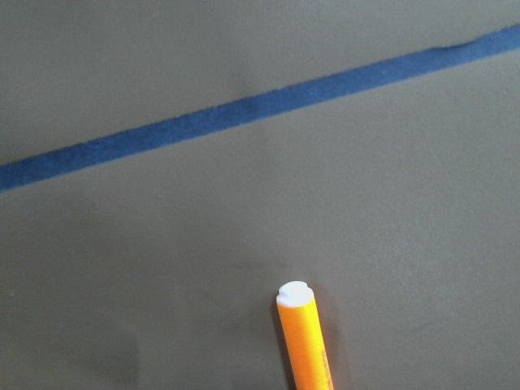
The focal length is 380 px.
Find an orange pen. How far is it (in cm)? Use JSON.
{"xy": [305, 346], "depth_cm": 15.9}
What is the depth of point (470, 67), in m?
0.165
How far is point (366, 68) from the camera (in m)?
0.161
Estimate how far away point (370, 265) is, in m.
0.169
